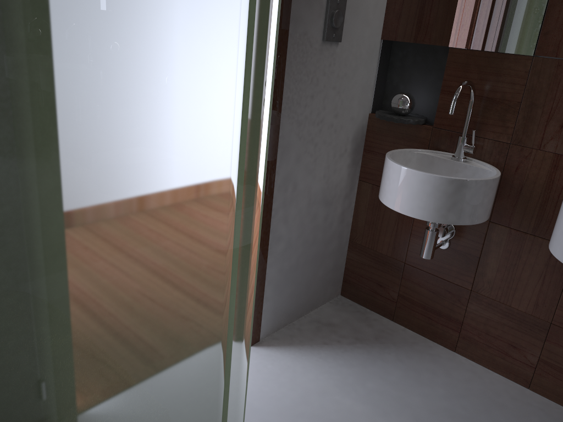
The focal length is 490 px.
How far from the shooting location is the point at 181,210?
566 millimetres

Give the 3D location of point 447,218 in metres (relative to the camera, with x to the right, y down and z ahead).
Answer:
(0.57, 0.03, 1.68)

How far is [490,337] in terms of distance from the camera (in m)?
2.05

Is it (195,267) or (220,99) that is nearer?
(220,99)

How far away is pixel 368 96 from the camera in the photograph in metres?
2.17

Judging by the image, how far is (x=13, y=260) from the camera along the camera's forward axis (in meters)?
0.44

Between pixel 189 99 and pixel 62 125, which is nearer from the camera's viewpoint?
pixel 62 125

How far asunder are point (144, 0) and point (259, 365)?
173 cm

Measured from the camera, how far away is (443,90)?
1969 millimetres

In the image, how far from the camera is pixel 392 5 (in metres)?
2.04

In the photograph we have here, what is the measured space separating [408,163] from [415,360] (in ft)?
2.78

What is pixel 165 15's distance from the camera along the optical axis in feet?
1.55

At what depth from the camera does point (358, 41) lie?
6.53ft

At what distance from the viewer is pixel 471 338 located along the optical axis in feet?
6.92

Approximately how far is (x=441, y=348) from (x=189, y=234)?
1907 millimetres

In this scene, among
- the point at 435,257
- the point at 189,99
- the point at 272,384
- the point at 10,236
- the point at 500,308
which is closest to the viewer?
the point at 10,236

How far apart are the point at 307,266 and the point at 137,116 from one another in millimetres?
1796

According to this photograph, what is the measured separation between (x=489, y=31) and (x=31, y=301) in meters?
1.84

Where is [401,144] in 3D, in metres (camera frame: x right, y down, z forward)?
(0.53, -0.29, 2.14)

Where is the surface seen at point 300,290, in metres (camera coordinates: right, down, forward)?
(0.09, 0.37, 2.25)

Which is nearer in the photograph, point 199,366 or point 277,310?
point 199,366

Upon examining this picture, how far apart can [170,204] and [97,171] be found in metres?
0.10

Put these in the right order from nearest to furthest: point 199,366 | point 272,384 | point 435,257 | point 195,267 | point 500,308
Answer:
1. point 195,267
2. point 199,366
3. point 272,384
4. point 500,308
5. point 435,257
